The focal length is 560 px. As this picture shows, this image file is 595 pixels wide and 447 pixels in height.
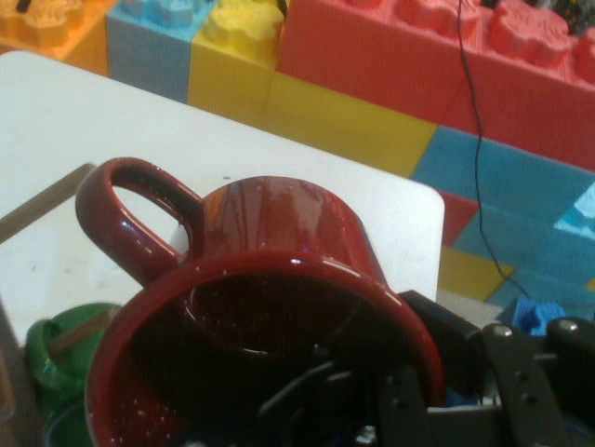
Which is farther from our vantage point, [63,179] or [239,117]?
[239,117]

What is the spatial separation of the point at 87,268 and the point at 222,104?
1.843ft

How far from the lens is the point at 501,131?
3.170ft

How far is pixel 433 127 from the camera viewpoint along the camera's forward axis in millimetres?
987

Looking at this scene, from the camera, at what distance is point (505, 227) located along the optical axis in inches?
44.34

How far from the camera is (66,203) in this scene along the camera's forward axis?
0.595 m

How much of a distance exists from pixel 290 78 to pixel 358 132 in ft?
0.523

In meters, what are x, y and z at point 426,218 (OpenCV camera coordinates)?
(0.159, -0.005, 0.698)

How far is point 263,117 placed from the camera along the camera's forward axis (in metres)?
1.048

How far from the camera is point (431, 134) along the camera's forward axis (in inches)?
39.35

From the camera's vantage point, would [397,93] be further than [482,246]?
No

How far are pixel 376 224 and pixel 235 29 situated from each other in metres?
0.479

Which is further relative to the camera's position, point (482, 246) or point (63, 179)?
point (482, 246)

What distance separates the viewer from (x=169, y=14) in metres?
0.950

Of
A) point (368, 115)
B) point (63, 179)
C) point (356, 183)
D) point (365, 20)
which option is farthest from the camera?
point (368, 115)

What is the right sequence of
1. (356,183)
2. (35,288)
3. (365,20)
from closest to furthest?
1. (35,288)
2. (356,183)
3. (365,20)

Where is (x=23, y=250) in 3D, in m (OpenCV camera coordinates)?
(-0.266, 0.027, 0.551)

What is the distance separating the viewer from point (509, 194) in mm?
1061

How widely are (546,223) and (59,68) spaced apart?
0.888m

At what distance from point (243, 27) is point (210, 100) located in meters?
0.148

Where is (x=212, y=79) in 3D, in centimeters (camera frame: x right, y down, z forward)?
(-15.3, -25.6, 100.8)

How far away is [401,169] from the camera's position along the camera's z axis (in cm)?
107.4

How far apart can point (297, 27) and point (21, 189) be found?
1.638 feet
